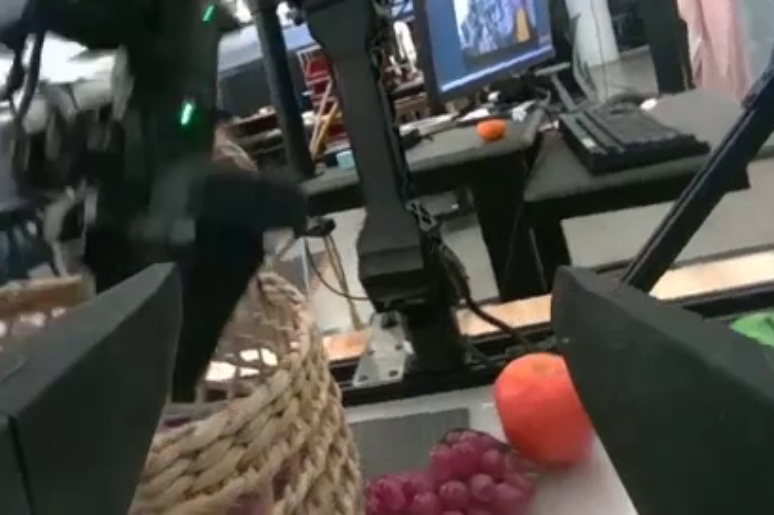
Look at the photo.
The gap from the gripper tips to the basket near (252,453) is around 16.5 centimeters.
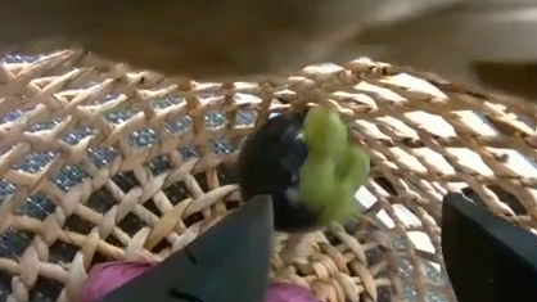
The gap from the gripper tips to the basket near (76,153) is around 15.9 centimeters.
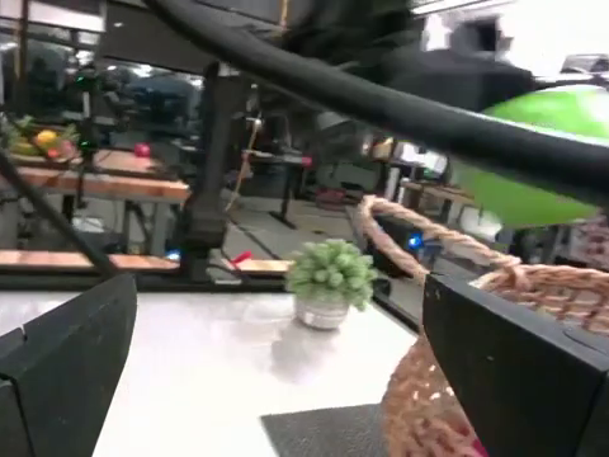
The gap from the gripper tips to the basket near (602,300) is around 41.8 centimeters.
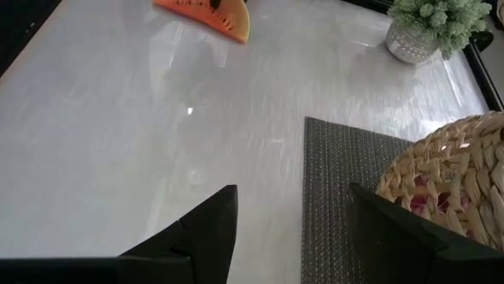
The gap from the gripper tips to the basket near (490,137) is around 14.6 centimeters.
